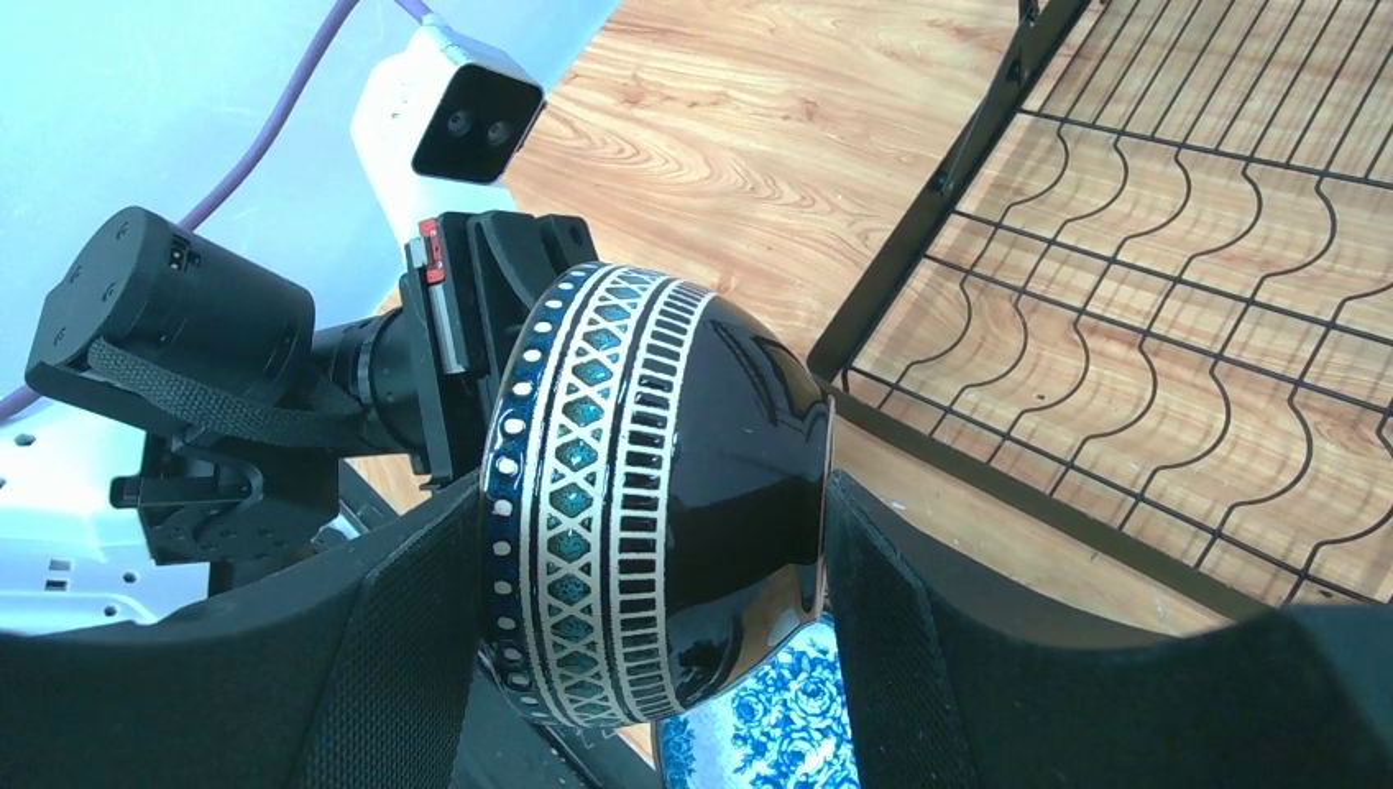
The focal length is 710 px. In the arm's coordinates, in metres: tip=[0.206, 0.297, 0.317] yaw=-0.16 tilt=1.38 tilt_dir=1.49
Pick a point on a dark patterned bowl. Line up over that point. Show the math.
Dark patterned bowl: pixel (657, 493)
Spot straight below the gripper: (661, 483)
Gap right in the image ≈ 0.011 m
Gap up in the image ≈ -0.012 m
Image right, in the arm's axes = (cos(yaw), sin(yaw)) = (cos(-0.16), sin(-0.16)) = (0.987, -0.159)
Image up, in the arm's axes = (-sin(yaw), cos(yaw)) = (0.159, 0.987)
Move = gap right × image right + gap up × image up = 0.011 × (0.987, -0.159) + (-0.012) × (0.159, 0.987) = (0.009, -0.014) m
Target = tip + move = (0.206, 0.297) + (0.009, -0.014) = (0.215, 0.283) m
Length of the move = √(0.009² + (-0.014)²) = 0.017 m
Lined up before the move (within 0.02 m)? 0.017 < 0.02, so yes
